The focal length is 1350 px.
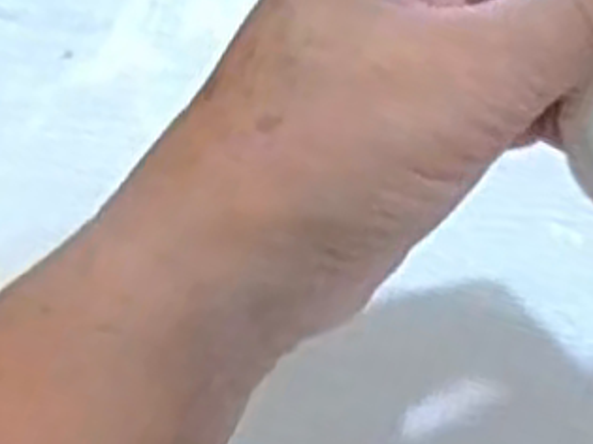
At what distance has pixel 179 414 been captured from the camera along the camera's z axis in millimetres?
268

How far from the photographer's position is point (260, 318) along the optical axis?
0.266 m

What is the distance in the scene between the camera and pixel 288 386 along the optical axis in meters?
0.364

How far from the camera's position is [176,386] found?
265 millimetres

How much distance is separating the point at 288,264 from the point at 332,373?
0.373ft

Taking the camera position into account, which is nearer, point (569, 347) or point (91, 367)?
point (91, 367)

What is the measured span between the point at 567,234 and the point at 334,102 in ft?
0.550

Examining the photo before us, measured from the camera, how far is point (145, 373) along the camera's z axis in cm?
26.1

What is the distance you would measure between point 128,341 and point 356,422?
11.5 centimetres

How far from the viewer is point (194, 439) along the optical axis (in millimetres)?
274

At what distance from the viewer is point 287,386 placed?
364 mm

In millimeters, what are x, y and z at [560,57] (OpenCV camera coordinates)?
(51, -32, 261)

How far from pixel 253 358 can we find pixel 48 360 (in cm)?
4.2

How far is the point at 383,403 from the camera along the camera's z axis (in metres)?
0.364

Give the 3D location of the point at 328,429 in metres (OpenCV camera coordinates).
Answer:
(0.009, 0.055, 0.358)

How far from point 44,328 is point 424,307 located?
148mm

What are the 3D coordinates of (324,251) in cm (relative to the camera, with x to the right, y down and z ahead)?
(0.5, 0.6, 26.0)

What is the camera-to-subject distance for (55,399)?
0.845 ft

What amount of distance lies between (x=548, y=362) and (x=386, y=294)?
49 millimetres
